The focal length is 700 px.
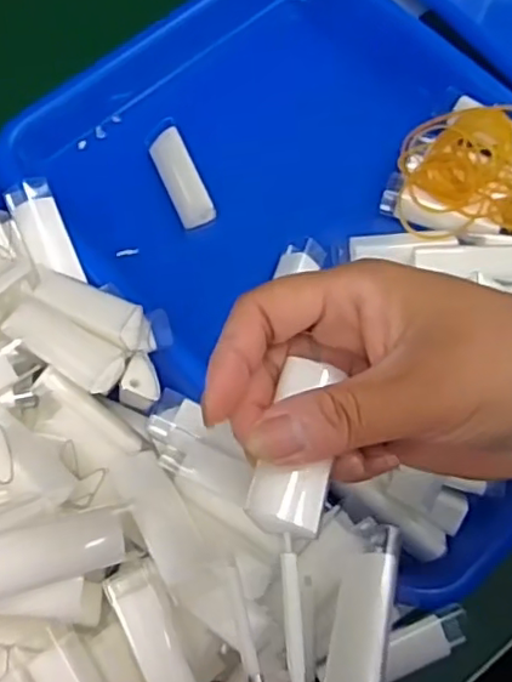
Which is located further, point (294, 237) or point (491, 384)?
point (294, 237)

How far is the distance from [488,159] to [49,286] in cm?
23.8

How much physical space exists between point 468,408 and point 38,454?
0.546ft

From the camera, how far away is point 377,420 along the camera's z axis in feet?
0.671

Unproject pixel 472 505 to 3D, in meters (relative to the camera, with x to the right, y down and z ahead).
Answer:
(0.101, 0.077, 0.338)

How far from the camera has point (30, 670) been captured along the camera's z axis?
252 mm

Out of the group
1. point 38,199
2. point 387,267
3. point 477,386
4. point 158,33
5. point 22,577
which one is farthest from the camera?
point 158,33

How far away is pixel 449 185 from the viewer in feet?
1.274

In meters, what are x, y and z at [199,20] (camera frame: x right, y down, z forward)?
(-0.035, -0.193, 0.428)

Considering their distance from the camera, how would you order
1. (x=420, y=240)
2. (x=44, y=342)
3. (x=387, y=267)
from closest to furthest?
1. (x=387, y=267)
2. (x=44, y=342)
3. (x=420, y=240)

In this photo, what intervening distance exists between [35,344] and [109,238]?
0.096 m

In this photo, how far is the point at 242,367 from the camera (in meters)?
0.223

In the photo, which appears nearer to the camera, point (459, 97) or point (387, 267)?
point (387, 267)

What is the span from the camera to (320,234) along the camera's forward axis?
1.288 feet

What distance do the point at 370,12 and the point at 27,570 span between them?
0.373 meters

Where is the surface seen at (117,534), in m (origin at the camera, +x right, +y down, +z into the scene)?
(-0.054, 0.075, 0.267)

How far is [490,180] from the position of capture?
1.278 feet

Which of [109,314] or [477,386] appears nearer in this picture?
[477,386]

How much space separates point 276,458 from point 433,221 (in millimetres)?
232

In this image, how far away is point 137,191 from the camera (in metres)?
0.399

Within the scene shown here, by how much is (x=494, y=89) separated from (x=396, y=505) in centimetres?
24.7

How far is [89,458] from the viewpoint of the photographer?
0.301 metres

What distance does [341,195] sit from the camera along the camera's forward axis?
0.404 metres
